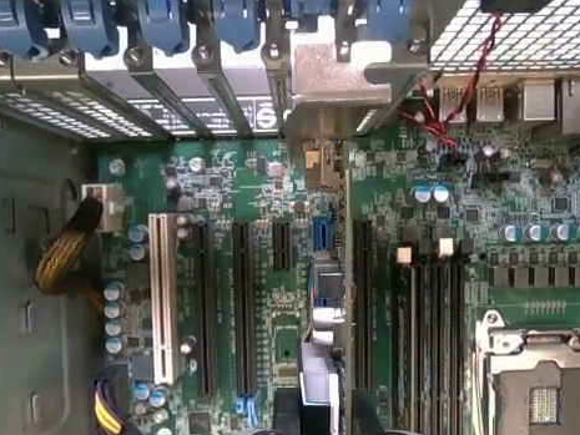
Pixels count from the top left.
Operator: The gpu @ <318, 374> and the open processor socket @ <543, 391>: which one is nearer to the camera?
Robot: The gpu
Operator: Which would the camera see as farther away: the spot at pixel <485, 117> or the spot at pixel <76, 95>?
Robot: The spot at pixel <485, 117>
Operator: Identify whichever of the spot at pixel <201, 348> and the spot at pixel <522, 8> lies farther from the camera.
Robot: The spot at pixel <201, 348>
